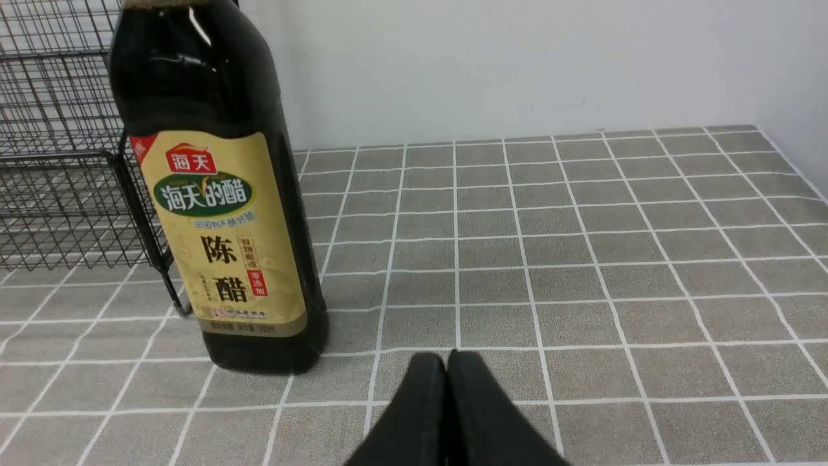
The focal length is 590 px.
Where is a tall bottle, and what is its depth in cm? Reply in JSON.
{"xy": [194, 81], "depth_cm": 23.4}
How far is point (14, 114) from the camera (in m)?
0.580
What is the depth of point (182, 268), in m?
0.300
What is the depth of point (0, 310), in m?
0.430
